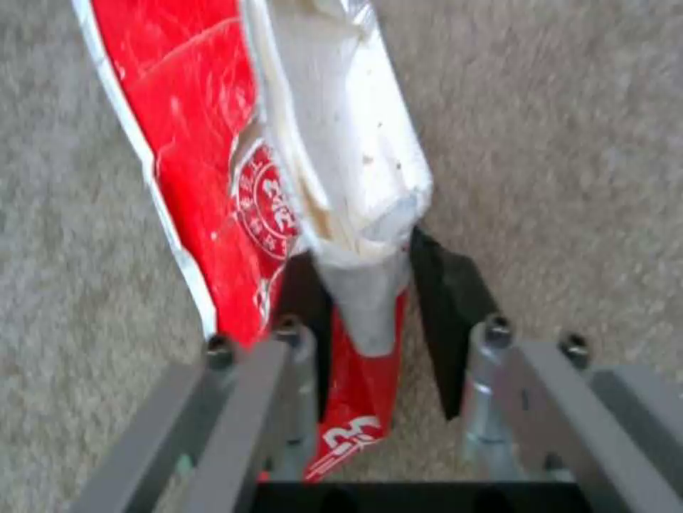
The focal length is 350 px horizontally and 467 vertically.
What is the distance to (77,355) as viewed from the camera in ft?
0.483

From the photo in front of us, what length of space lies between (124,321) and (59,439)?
45mm

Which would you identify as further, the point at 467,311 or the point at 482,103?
the point at 482,103

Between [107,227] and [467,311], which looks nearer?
[467,311]

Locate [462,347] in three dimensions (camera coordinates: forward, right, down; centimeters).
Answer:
(8.7, 3.0, 1.7)

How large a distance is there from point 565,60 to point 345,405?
12.9cm

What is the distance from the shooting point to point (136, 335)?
0.475 feet

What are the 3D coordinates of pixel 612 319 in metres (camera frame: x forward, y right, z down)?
(0.125, 0.098, 0.017)

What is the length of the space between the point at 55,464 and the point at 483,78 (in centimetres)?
21.0

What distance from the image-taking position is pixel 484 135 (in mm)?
134

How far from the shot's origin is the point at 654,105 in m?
0.128

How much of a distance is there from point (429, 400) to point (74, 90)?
183 millimetres

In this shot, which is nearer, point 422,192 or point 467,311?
point 467,311

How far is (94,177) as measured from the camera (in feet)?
0.500

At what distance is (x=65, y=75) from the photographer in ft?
0.507

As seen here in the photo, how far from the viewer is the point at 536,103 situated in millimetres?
132

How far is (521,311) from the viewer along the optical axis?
128 millimetres

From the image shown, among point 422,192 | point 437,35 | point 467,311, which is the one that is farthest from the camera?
point 437,35

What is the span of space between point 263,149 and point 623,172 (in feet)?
0.436

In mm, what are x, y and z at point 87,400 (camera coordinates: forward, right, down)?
(145, -108, 45)

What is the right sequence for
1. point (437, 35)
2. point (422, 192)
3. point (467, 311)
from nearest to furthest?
point (467, 311) → point (422, 192) → point (437, 35)

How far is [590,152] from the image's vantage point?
0.425ft
